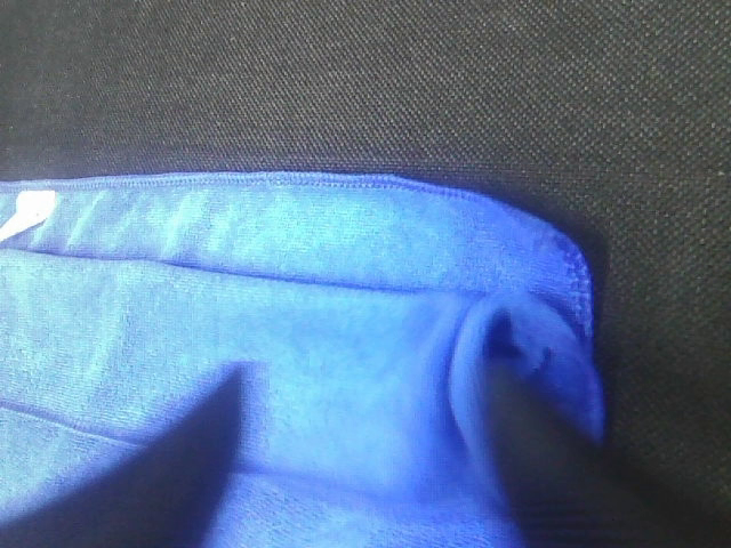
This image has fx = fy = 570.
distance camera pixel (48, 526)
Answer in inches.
2.5 inches
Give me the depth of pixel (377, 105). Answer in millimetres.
170 millimetres
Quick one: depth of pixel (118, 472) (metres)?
0.078 metres
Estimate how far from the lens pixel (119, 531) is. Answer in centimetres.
6.2 centimetres
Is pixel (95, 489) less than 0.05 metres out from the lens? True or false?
false
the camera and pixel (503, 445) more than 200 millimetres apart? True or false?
false
